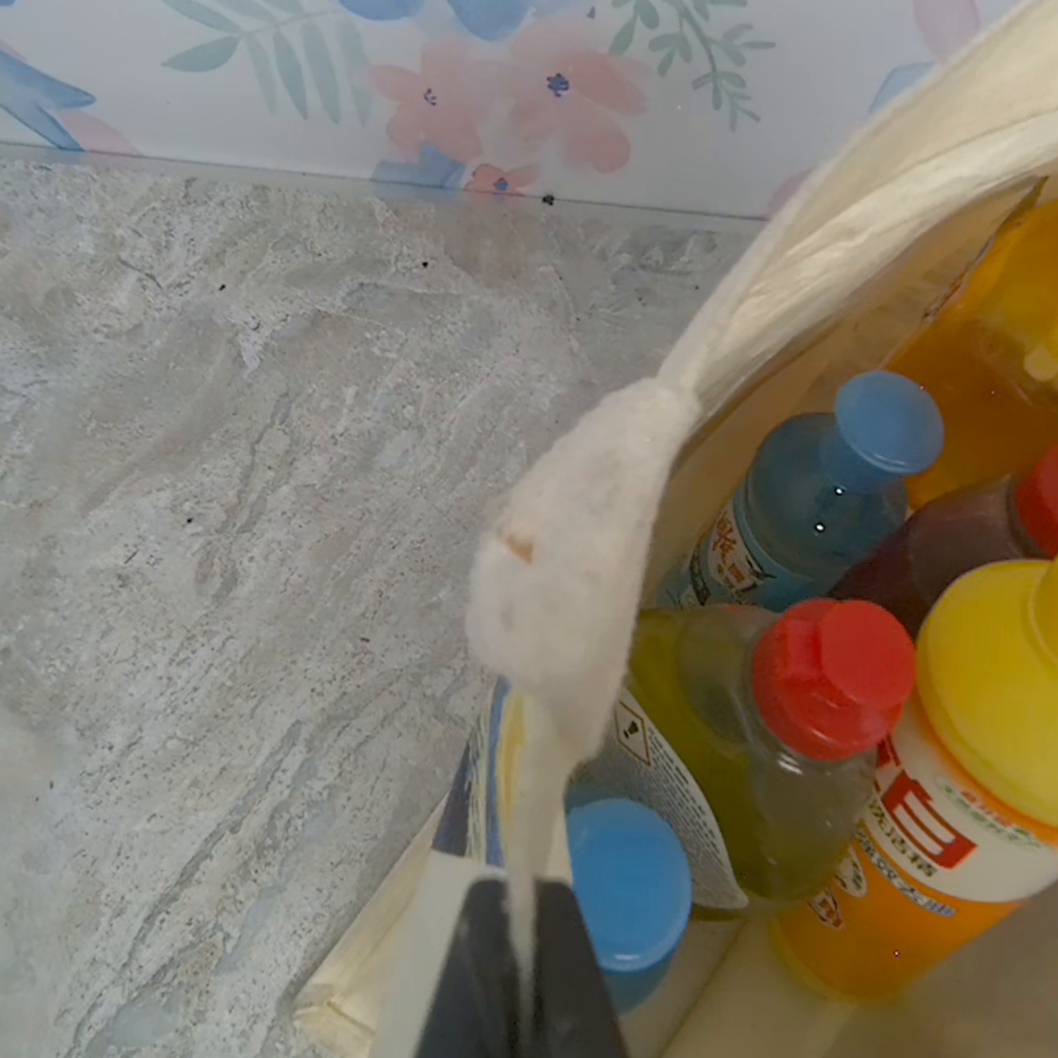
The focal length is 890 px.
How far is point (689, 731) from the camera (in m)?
0.226
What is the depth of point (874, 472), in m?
0.253
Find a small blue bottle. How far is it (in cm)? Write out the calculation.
Pixel: (817, 502)
Edge pixels: (749, 468), (866, 552)
Span in the image = √((866 − 749)² + (552 − 468)²) = 144 px
Actual span ≈ 4.3 cm
Depth = focal length × actual span / span in the image = 890 × 4.3 / 144 = 26.6 cm
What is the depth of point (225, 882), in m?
0.322
